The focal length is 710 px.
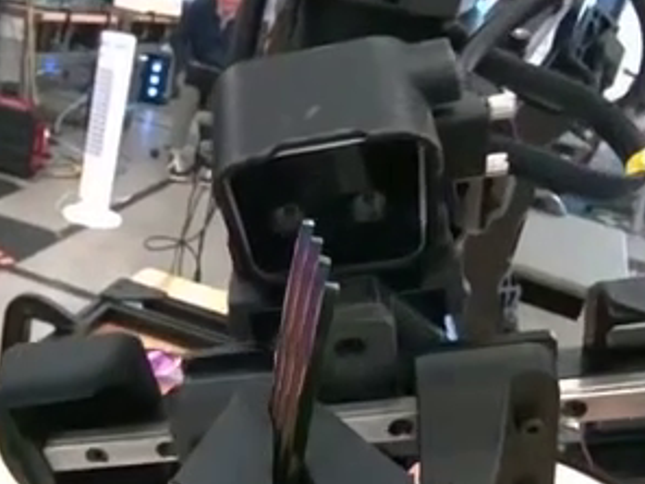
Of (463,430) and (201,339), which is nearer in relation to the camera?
(463,430)

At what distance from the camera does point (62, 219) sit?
133.38 inches

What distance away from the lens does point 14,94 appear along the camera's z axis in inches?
161.69

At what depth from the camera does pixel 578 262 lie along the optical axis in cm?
127.9

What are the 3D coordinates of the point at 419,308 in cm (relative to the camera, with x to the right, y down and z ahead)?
(2.3, 1.7, 18.0)

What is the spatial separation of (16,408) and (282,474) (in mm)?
114

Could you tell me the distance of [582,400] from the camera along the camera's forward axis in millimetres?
179

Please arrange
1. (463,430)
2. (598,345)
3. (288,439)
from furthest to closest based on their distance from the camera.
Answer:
(598,345)
(463,430)
(288,439)

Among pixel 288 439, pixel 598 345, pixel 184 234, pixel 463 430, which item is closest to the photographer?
pixel 288 439

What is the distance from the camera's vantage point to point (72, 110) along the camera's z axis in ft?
15.203

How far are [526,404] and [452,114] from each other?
0.069 metres

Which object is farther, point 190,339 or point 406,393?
point 190,339

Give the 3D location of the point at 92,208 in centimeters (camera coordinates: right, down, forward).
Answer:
(-116.1, -17.3, 346.5)

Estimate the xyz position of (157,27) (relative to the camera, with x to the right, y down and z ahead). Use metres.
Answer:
(-1.180, -1.521, 5.039)

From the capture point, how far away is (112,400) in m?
0.175

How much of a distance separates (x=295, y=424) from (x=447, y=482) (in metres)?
0.089

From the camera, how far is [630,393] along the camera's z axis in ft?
0.583

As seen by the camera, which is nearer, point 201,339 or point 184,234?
point 201,339

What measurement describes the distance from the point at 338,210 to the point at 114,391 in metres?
0.072

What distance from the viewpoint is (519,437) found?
0.538 ft

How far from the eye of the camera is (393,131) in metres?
0.155

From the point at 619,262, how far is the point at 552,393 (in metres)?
1.270

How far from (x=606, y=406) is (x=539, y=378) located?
0.104 feet
